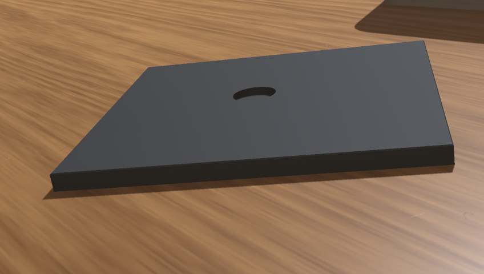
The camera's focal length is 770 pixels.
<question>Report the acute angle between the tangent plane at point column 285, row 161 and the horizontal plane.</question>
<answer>90°</answer>
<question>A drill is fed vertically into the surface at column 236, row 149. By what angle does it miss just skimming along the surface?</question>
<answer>90°</answer>
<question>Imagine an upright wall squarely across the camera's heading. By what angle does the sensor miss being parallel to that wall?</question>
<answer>20°</answer>
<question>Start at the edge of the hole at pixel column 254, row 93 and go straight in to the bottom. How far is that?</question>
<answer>0.4 centimeters</answer>
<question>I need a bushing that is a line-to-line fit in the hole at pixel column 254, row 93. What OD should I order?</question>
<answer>2.3 centimeters</answer>
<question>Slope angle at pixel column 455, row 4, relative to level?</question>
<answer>90°</answer>
